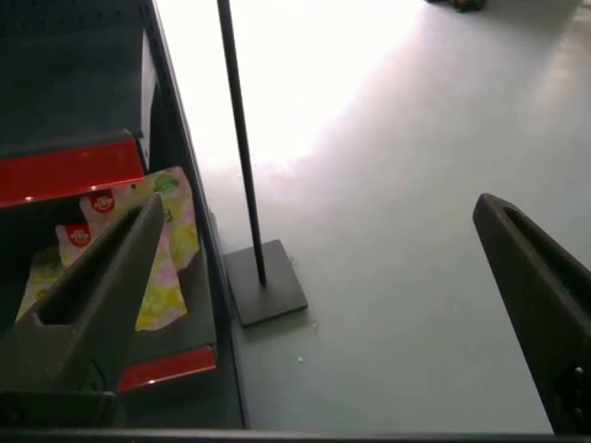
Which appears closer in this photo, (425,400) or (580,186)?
(425,400)

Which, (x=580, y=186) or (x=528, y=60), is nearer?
(x=580, y=186)

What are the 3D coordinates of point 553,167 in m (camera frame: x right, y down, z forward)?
(1.151, -0.239, 1.827)

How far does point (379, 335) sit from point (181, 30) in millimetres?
2257

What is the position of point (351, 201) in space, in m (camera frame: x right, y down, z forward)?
(0.229, -0.082, 1.660)

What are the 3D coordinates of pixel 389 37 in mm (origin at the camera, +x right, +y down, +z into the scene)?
(594, -1161, 2561)

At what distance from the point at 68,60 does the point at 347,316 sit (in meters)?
1.07

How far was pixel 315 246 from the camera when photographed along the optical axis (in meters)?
1.50

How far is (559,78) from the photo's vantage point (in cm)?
228.5

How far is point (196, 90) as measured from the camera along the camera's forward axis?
7.027ft

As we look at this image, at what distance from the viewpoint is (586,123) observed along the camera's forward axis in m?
2.03

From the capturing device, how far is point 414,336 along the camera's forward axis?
127.3 cm

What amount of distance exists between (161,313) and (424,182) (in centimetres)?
136.2

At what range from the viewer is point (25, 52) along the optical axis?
0.50 metres

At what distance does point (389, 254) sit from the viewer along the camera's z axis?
148.8 cm

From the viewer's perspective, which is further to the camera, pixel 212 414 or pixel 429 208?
pixel 429 208

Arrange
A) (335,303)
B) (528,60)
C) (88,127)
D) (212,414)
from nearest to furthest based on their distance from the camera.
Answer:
(88,127) → (212,414) → (335,303) → (528,60)

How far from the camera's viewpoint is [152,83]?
0.48 meters

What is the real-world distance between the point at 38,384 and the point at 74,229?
597 mm

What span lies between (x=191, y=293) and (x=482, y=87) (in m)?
2.09

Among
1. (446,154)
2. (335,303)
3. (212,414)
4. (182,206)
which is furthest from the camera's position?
(446,154)

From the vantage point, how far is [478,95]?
2.16m

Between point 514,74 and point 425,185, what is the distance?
1.12 metres
